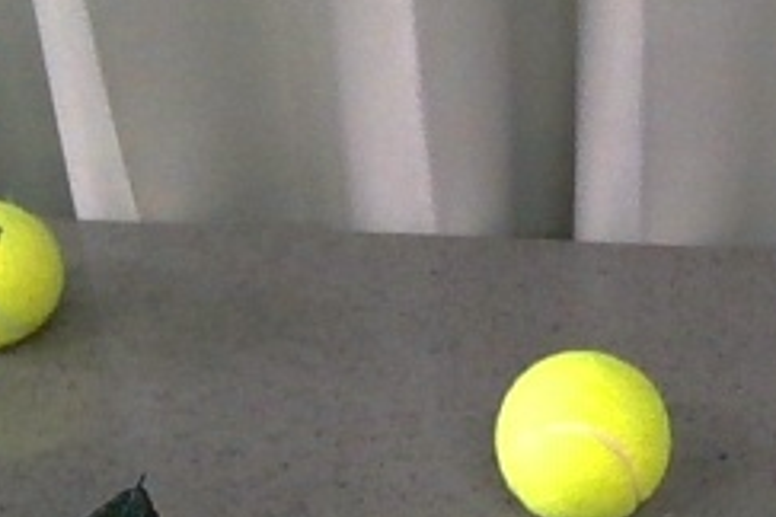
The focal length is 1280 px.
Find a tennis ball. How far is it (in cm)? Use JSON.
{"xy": [585, 442], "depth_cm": 46.5}
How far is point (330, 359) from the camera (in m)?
0.594
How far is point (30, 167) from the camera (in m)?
0.736
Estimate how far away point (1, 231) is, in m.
0.572
